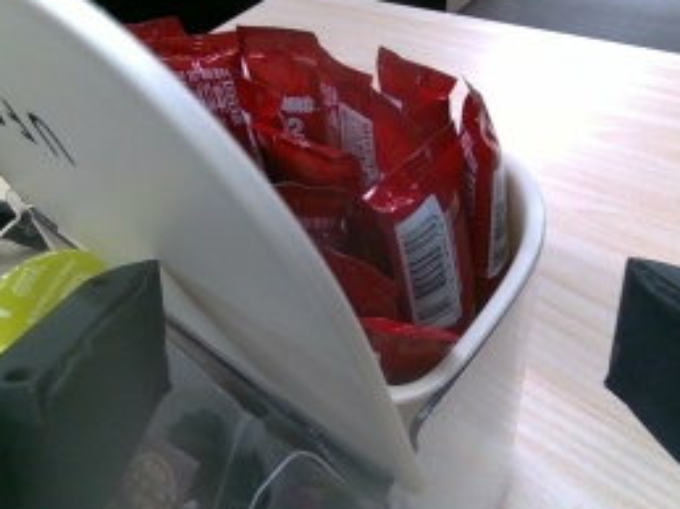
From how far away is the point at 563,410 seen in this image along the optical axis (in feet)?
0.77

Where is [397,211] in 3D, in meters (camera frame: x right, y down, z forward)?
(0.011, -0.008, 0.107)

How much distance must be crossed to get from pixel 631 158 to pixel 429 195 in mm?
271

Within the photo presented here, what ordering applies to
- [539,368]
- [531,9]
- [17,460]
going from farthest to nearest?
[531,9]
[539,368]
[17,460]

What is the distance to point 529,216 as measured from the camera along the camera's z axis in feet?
0.41

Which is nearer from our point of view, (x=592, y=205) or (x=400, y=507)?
(x=400, y=507)

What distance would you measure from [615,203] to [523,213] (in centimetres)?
21.2

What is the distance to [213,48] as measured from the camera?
0.557ft

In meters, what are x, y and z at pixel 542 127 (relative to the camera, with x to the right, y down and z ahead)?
(0.131, -0.082, 0.368)

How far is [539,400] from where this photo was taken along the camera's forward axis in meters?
0.24

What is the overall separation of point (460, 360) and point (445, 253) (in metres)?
0.03

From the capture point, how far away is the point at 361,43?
1.639 ft

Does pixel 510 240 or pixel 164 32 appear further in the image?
pixel 164 32

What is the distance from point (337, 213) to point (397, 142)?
0.072 feet

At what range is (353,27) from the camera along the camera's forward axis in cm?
52.5

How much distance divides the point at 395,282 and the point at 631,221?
0.23 metres

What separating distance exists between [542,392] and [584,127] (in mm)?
196

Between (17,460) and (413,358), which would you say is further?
(413,358)

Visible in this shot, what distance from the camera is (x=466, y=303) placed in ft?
0.43

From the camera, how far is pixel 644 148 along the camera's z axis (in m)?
0.34

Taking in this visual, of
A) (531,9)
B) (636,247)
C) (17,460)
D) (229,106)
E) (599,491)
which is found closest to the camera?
(17,460)

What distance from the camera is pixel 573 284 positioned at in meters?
0.28

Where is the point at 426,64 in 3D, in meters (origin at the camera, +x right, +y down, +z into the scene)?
(0.069, -0.151, 0.453)
